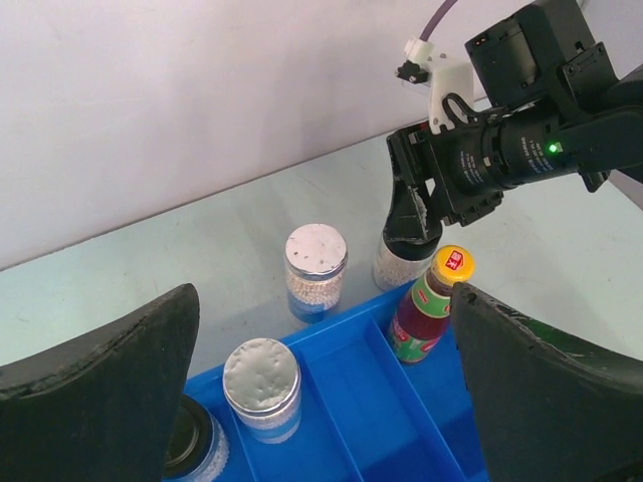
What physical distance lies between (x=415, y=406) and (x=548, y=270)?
281 millimetres

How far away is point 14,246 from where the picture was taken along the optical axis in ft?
1.709

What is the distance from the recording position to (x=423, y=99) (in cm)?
68.3

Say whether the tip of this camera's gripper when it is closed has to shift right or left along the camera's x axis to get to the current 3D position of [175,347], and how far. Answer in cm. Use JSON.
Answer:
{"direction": "left", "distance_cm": 4.3}

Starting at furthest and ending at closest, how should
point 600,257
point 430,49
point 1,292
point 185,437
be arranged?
point 600,257 > point 1,292 > point 430,49 > point 185,437

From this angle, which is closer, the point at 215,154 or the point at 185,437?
the point at 185,437

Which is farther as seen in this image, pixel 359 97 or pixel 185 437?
pixel 359 97

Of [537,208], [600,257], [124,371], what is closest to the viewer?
[124,371]

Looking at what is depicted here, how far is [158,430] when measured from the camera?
112 mm

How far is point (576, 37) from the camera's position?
0.876 ft

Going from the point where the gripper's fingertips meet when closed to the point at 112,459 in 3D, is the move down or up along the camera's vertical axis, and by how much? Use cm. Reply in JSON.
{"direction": "down", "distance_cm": 2.6}

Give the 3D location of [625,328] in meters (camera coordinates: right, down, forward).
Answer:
(0.378, 0.110, 0.526)

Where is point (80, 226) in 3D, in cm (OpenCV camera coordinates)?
(-30.4, -1.8, 54.7)

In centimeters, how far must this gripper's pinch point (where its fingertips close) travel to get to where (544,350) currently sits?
7.7

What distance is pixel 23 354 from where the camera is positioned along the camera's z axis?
0.477 m

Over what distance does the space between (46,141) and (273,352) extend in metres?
0.323

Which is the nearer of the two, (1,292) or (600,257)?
(1,292)

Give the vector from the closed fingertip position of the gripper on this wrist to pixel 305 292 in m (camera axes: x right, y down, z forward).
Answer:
(-0.016, 0.031, 0.264)

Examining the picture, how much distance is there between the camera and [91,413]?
80 mm

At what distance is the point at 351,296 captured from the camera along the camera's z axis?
53.3 centimetres

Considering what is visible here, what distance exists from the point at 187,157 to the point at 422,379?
0.388 m

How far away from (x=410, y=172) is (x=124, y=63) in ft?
0.957

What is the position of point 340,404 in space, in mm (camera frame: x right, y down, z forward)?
(20, 174, 458)

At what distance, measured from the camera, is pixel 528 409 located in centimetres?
9.3

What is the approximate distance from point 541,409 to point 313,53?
0.500m

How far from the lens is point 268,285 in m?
0.537

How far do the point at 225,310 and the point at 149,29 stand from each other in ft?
1.002
